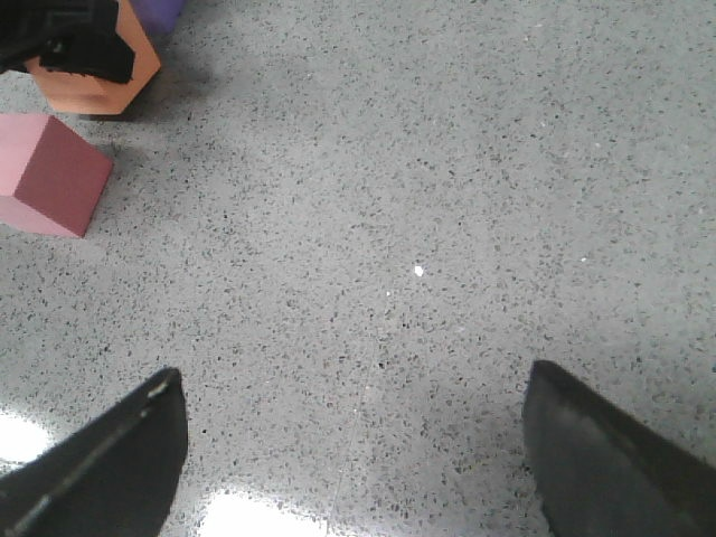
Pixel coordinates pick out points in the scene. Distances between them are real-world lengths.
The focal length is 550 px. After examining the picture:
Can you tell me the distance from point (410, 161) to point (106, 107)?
21.7cm

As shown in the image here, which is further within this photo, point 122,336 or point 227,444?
point 122,336

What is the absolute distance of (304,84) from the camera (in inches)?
14.95

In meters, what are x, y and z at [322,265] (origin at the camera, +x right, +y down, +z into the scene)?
(-0.018, 0.006, 0.320)

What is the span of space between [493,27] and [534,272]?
17.0 centimetres

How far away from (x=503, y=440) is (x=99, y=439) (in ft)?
0.697

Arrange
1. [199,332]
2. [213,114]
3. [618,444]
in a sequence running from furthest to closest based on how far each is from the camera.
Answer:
1. [213,114]
2. [199,332]
3. [618,444]

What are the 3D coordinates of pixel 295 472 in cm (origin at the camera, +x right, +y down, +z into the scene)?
(-2.9, 10.9, 27.8)

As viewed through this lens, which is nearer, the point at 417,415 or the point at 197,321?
the point at 417,415

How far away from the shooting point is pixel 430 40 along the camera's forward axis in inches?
14.39

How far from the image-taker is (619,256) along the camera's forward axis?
277 millimetres

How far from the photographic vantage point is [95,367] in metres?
0.335

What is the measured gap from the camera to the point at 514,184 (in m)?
0.308

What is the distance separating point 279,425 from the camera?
0.290 m

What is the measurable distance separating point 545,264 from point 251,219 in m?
0.177

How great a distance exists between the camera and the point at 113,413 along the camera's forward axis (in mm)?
94

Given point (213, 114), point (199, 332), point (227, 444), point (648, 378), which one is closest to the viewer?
point (648, 378)

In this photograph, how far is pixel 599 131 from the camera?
0.307m

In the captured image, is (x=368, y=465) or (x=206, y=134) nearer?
(x=368, y=465)

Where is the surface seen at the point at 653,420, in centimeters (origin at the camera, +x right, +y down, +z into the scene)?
(13.2, 7.3, 24.5)

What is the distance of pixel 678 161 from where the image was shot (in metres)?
0.288

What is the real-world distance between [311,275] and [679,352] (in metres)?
0.188

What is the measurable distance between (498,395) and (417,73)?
0.683ft
